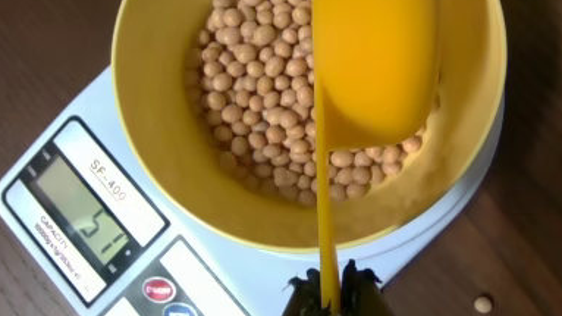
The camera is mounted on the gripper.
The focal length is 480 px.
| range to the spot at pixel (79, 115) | 8.6in |
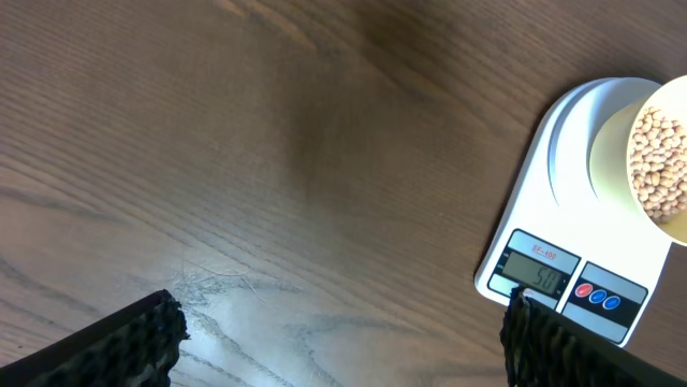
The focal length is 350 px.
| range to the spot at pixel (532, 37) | 12.1in |
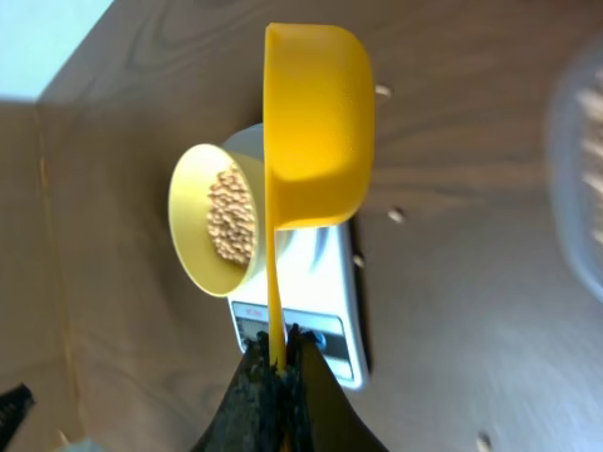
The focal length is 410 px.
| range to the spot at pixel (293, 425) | 2.5in |
